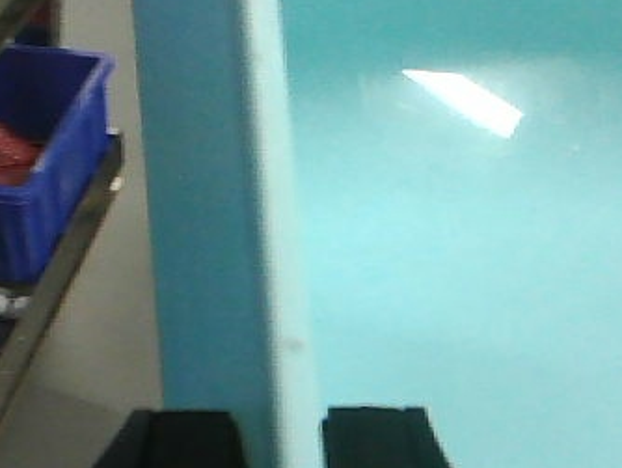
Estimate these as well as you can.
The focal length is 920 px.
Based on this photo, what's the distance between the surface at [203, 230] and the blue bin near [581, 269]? 11.3 centimetres
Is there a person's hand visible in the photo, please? No, there isn't a person's hand in view.
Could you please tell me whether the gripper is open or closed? The gripper is open, with a gap between its two dark fingers.
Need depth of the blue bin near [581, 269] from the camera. 22.4 centimetres
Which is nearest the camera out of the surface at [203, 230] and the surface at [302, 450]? The surface at [302, 450]
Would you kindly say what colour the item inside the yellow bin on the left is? The bin is blue; the item inside is red.
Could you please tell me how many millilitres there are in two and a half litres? There are 2,500 millilitres in two and a half litres.
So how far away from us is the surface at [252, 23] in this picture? 11.5 centimetres
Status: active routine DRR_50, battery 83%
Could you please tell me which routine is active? The active routine is DRR_50.
